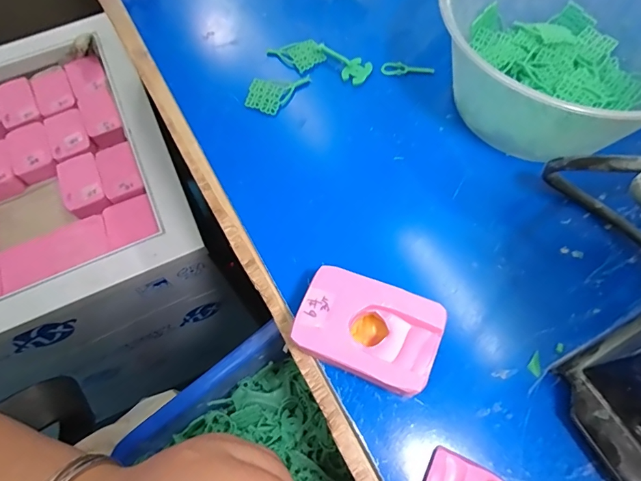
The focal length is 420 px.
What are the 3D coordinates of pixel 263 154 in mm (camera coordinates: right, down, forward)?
(-41, -62, 297)

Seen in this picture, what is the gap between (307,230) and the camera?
27.3 cm

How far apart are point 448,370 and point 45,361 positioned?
0.49 meters

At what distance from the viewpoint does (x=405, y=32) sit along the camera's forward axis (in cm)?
33.8

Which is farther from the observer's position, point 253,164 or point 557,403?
point 253,164

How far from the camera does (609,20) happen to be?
0.30 metres

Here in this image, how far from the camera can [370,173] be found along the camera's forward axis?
28.6 cm

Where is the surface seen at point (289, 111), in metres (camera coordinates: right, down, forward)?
(-0.023, -0.095, 0.308)

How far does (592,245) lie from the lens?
0.26m

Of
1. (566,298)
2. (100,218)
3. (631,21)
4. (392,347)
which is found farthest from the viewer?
(100,218)

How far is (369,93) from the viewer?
314 mm

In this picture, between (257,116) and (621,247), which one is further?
(257,116)

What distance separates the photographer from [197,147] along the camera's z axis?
0.30 metres

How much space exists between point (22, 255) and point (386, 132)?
0.43 metres

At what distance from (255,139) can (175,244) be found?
0.19m

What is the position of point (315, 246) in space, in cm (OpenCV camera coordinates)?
(-0.3, 0.4, 26.6)

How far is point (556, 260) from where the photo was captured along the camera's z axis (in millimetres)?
255

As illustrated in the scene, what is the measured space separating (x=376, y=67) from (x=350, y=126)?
5.9 centimetres

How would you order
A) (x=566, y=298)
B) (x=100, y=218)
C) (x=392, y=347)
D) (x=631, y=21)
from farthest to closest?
(x=100, y=218)
(x=631, y=21)
(x=566, y=298)
(x=392, y=347)

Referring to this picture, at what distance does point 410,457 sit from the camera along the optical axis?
8.36 inches

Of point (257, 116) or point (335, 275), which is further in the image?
point (257, 116)

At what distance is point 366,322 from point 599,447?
0.407 ft

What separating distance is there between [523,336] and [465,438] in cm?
6.6
